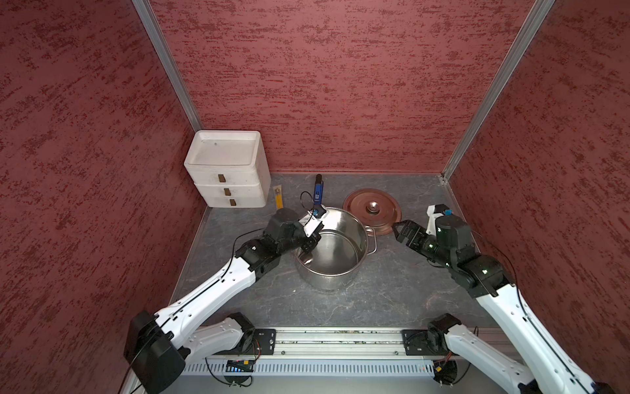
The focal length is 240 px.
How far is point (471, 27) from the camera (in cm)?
76.9
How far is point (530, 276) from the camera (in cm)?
76.7
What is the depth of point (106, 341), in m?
0.62
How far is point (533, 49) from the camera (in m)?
0.77
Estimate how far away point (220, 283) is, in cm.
47.5
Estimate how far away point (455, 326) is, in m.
0.65
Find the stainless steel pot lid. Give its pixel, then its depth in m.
(378, 209), 1.069 m
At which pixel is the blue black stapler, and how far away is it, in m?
(319, 183), 1.136 m
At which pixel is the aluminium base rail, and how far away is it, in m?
(292, 343), 0.767 m
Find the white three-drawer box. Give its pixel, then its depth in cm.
(227, 168), 91.4 cm
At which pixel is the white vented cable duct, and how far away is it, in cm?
(205, 366), 71.0 cm
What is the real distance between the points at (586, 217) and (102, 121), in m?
1.25
